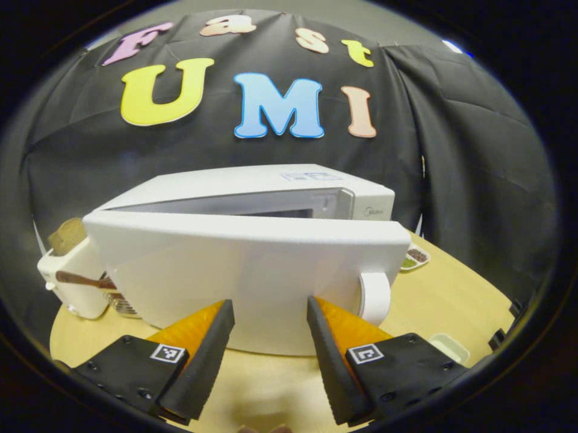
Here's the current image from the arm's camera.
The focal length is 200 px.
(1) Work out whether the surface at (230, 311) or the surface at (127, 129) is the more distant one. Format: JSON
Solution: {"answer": "surface at (127, 129)"}
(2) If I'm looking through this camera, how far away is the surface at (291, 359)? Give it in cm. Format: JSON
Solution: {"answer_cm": 22.3}
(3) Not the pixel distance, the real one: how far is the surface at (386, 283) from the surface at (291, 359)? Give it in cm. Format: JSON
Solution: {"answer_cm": 22.6}
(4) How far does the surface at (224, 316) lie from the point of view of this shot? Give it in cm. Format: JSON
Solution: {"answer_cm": 11.1}
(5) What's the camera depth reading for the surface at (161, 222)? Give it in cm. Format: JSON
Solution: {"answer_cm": 13.2}
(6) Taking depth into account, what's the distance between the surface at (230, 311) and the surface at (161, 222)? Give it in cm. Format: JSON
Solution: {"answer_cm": 10.0}
